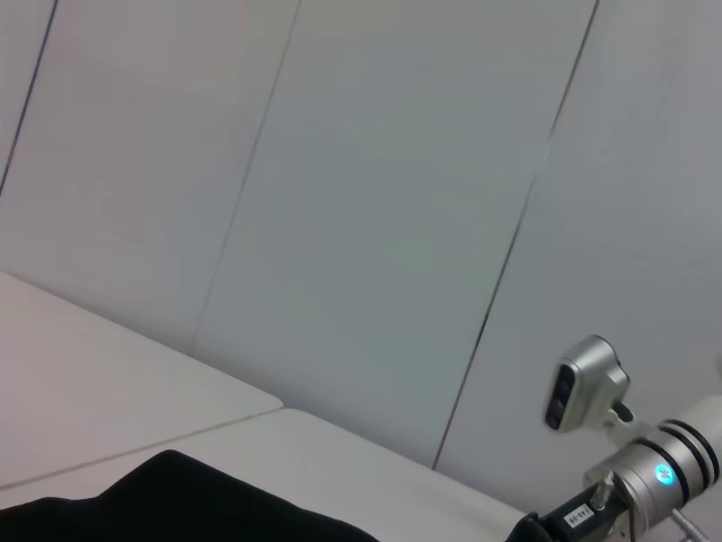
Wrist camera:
Given 52 centimeters, is pixel column 273, row 459 nearer the camera than that?
a: No
b: Yes
=> a
Tell me the distance between the camera and pixel column 307, row 213.
a: 92.4 centimeters
b: 160.9 centimeters
c: 53.0 centimeters
=> a
pixel column 59, row 447 vs pixel column 102, row 283, which is further away
a: pixel column 102, row 283
b: pixel column 59, row 447
=> a
Which is farther out, pixel column 386, row 195 or pixel column 60, row 217?
a: pixel column 60, row 217
b: pixel column 386, row 195
=> a
Looking at this photo, what's the depth of pixel column 204, row 159?
a: 97.1 centimeters
b: 143.1 centimeters
=> a
how far pixel column 60, row 217 from pixel column 386, row 195
a: 50.6 centimeters
b: 81.8 centimeters
c: 213.8 centimeters
d: 132.2 centimeters
=> a
